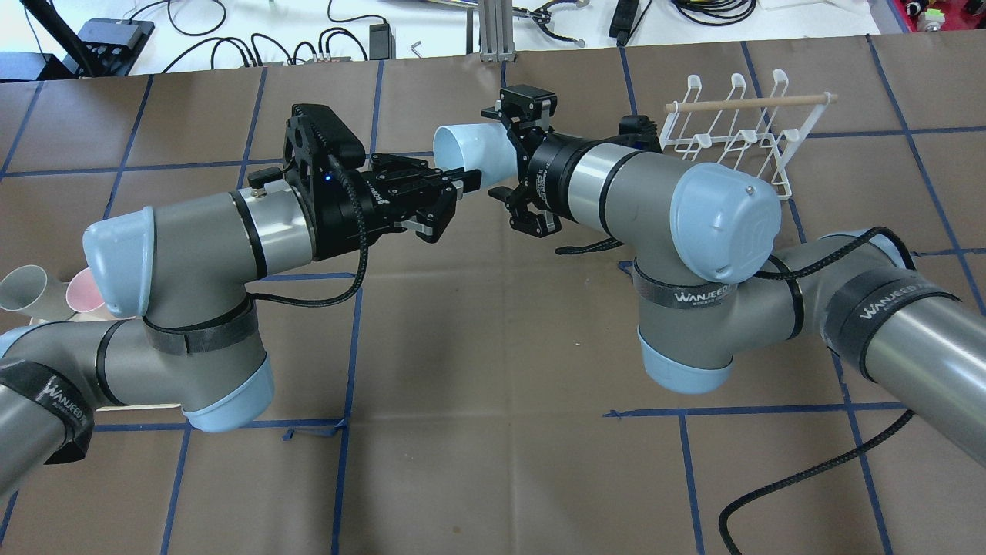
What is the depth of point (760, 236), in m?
0.37
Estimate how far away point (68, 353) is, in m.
0.44
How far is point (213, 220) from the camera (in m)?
0.41
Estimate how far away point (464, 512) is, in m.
0.74
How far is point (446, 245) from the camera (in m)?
0.91
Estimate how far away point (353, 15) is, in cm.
127.4
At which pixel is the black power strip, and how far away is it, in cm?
(623, 15), 121.3 cm
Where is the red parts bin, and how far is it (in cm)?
(958, 15), 114.2 cm
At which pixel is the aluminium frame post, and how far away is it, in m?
(495, 34), 1.006 m
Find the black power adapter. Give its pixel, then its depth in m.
(381, 42), 1.205 m
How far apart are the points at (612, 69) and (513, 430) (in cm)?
70.8
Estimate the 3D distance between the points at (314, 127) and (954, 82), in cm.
117.1
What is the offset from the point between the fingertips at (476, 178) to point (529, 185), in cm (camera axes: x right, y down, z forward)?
5.2, 1.8, -6.0
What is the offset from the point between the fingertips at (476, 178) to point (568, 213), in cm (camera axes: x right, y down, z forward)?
8.4, 4.7, -9.3
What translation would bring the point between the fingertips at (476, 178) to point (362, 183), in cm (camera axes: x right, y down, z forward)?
-9.5, 2.1, -9.5
